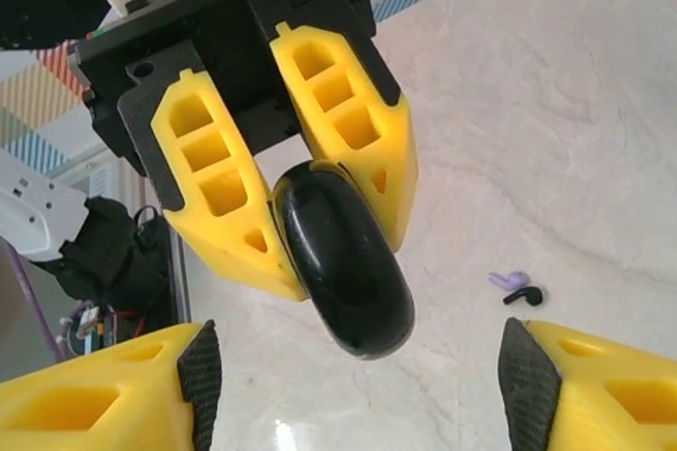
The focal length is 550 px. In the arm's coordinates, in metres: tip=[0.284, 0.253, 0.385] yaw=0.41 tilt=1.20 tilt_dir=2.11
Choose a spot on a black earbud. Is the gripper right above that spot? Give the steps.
Black earbud: pixel (528, 293)
Going straight down, the gripper lands: below the picture
Error right in the picture ≈ 0.035 m
Error up in the picture ≈ 0.174 m
Picture right, in the arm's axes = (cos(yaw), sin(yaw)) = (cos(0.41), sin(0.41)) = (0.917, 0.399)
Picture up, in the arm's axes = (-sin(yaw), cos(yaw)) = (-0.399, 0.917)
Move = error right × picture right + error up × picture up = 0.035 × (0.917, 0.399) + 0.174 × (-0.399, 0.917) = (-0.037, 0.174) m
Goal = tip + move = (0.284, 0.253) + (-0.037, 0.174) = (0.247, 0.427) m
Distance to move = √((-0.037)² + 0.174²) = 0.178 m
Lined up (within 0.02 m)? 0.178 ≥ 0.02, so no
